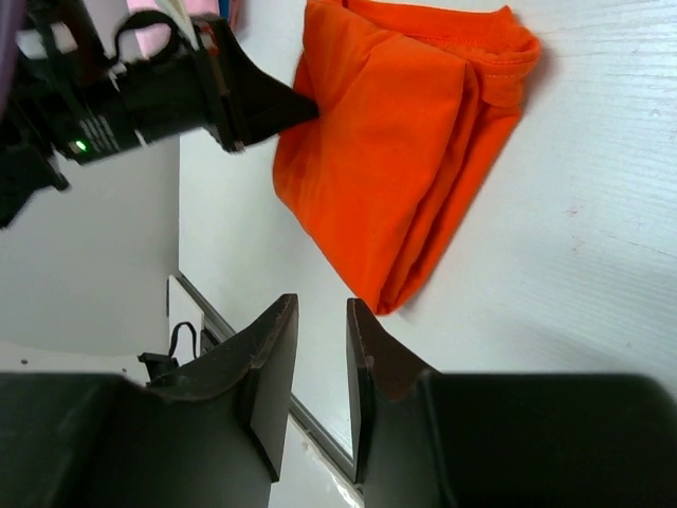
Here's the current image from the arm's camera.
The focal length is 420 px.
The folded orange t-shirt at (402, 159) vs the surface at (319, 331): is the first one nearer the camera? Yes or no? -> yes
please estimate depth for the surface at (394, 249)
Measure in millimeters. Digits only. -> 303
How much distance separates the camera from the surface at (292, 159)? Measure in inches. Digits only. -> 15.8
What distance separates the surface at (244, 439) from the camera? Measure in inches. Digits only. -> 2.9
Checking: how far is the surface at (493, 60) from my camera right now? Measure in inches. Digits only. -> 9.7
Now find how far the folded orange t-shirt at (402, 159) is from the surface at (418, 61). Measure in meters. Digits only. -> 0.062
